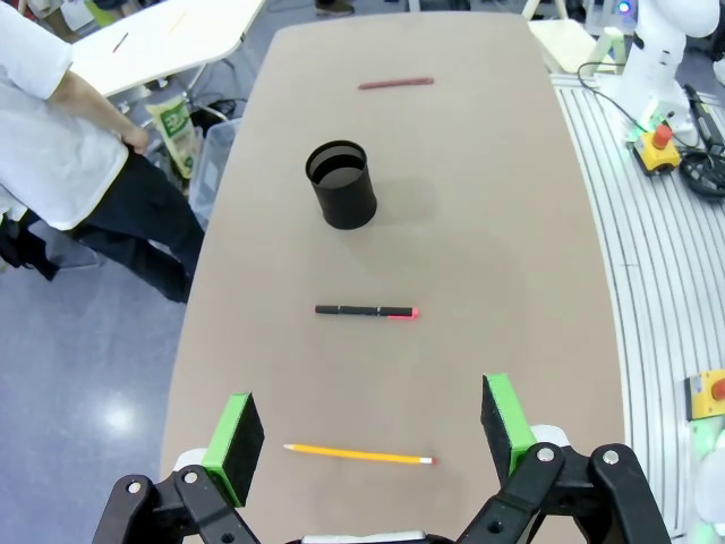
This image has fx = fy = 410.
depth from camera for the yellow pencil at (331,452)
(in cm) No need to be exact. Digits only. 46
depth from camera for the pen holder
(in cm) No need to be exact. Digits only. 57
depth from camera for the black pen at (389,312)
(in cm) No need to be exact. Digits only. 52
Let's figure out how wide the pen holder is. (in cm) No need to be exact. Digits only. 7
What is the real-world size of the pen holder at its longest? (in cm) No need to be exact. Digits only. 12
